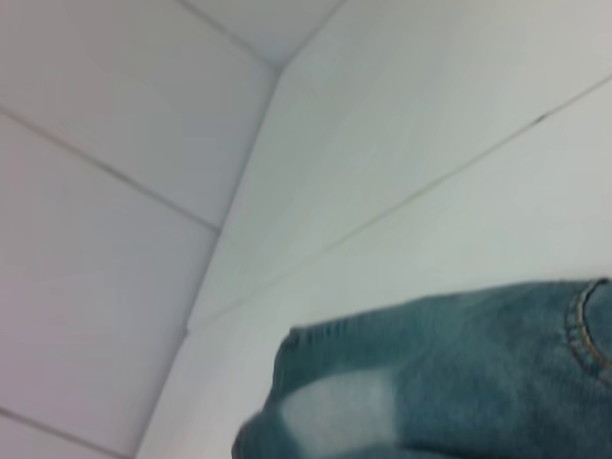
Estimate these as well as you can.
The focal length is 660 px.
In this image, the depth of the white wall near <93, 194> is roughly 39.5in.
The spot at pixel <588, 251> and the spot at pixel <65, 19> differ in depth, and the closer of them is the spot at pixel <588, 251>.
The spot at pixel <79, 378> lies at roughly 36.1in from the camera.
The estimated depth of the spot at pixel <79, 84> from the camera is 41.0in.
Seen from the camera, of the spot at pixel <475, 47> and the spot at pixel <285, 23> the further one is the spot at pixel <285, 23>.
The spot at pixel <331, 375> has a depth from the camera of 21.2in.
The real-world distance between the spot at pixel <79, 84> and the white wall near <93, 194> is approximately 7.0in.
